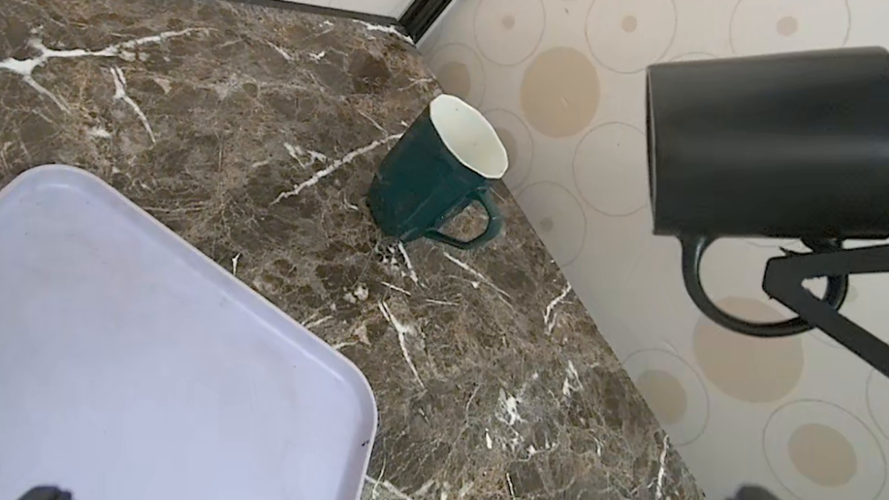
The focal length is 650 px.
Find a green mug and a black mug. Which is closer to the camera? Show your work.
Green mug: pixel (439, 169), depth ≈ 52.3 cm
Black mug: pixel (782, 137), depth ≈ 27.3 cm
Compare the depths: 27.3 < 52.3
Answer: black mug
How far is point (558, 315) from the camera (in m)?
0.676
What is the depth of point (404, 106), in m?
0.741
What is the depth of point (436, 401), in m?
0.502
